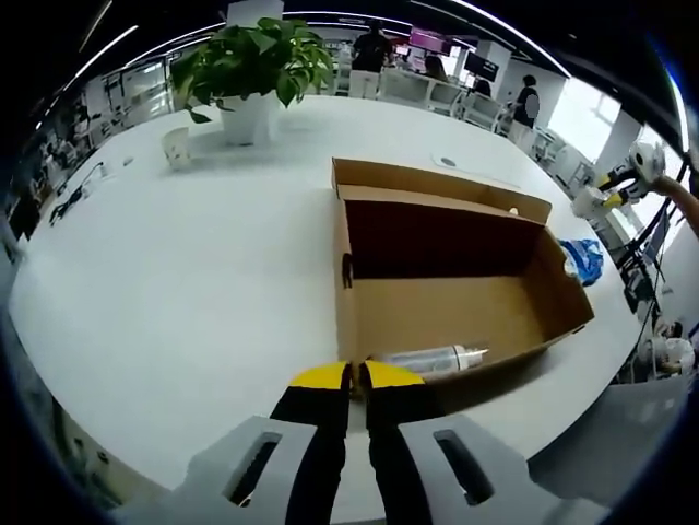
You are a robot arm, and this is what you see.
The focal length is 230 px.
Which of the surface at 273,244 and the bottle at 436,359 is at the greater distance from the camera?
the surface at 273,244

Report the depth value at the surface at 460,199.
14.8 in

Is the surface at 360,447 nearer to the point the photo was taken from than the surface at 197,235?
yes

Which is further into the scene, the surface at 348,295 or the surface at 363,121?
the surface at 363,121

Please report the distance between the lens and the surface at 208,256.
9.6 in

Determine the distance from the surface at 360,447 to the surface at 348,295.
5.5 in

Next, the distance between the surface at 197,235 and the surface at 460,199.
16.9 in

